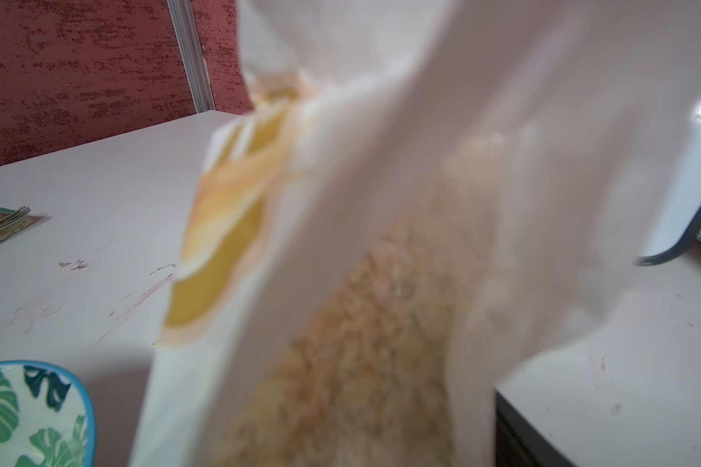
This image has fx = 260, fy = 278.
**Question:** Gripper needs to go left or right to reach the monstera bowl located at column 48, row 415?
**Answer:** Left.

